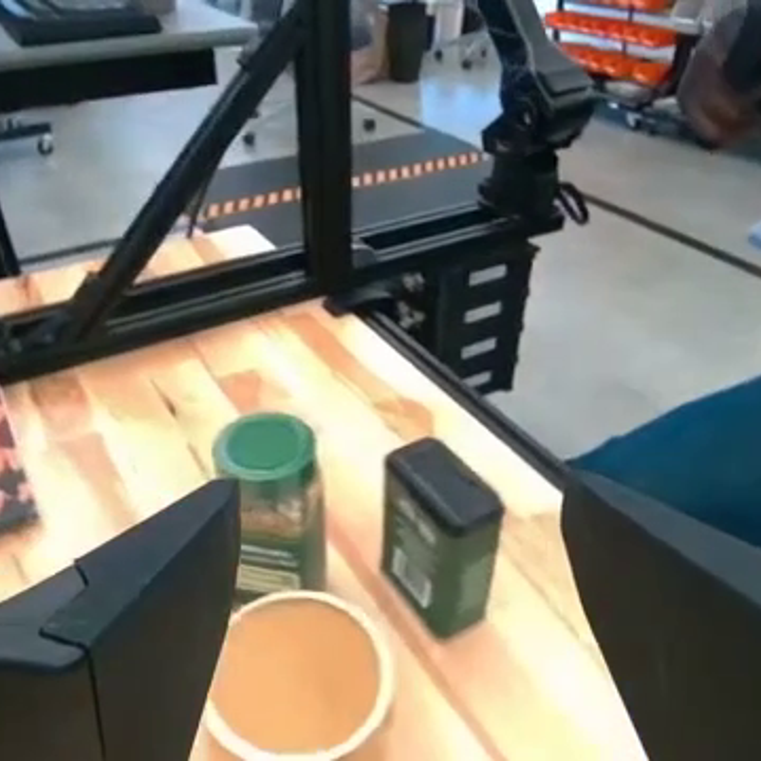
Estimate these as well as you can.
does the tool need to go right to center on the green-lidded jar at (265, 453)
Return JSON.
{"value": false}

